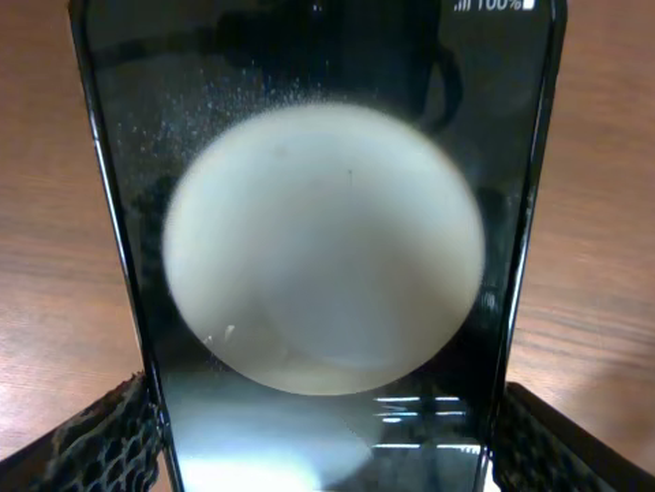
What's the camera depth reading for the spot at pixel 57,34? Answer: Depth: 255 millimeters.
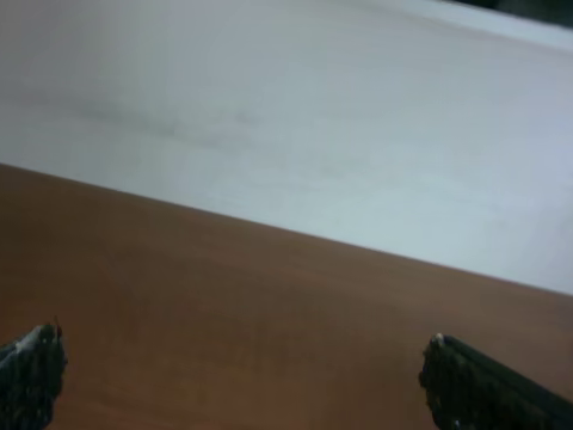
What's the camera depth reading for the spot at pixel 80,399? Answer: Depth: 310 millimeters.
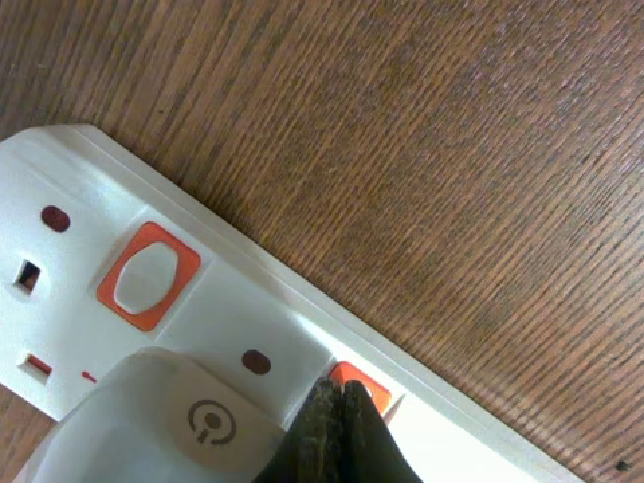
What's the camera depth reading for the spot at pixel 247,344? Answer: Depth: 100 millimeters.
